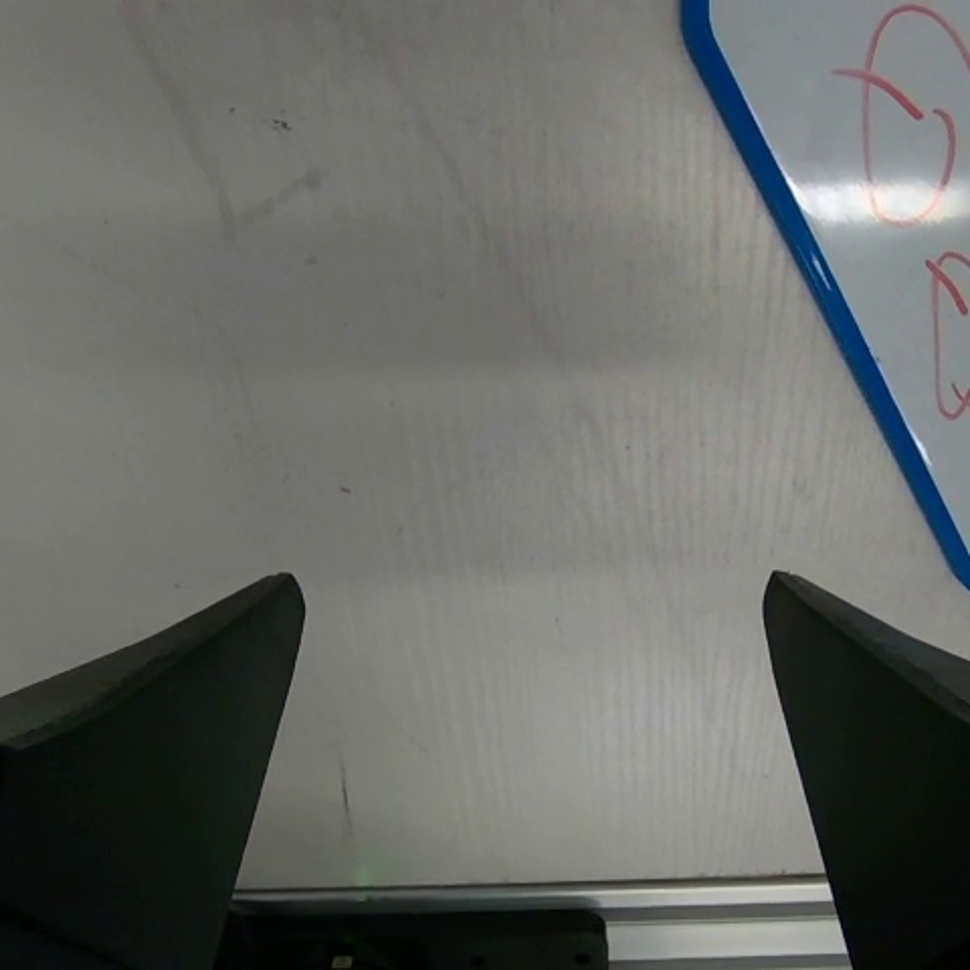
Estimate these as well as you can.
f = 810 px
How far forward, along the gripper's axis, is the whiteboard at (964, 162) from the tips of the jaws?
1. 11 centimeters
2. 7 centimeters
1.
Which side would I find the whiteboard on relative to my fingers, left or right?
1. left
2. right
2.
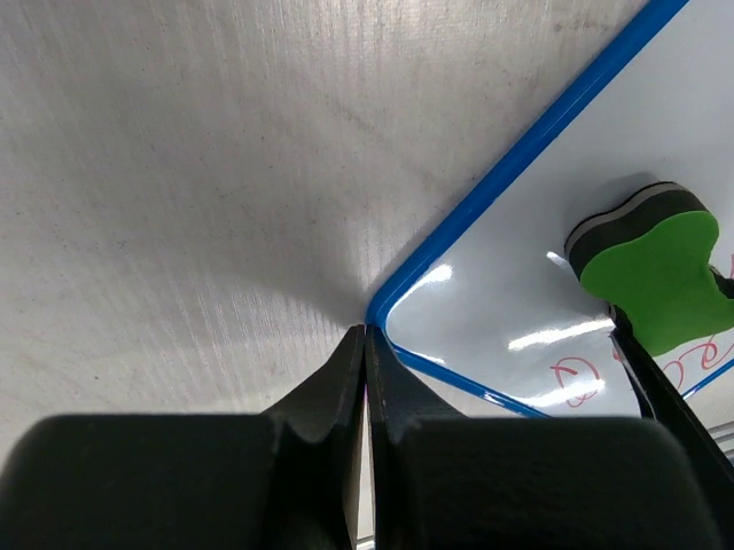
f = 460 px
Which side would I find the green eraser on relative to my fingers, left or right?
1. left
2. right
2.
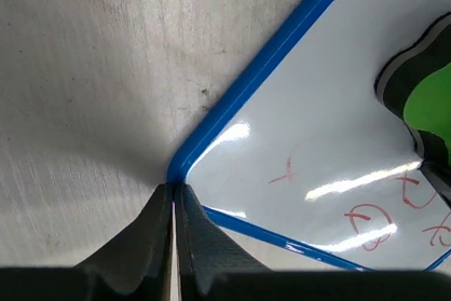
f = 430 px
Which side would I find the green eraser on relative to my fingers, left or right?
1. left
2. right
2.
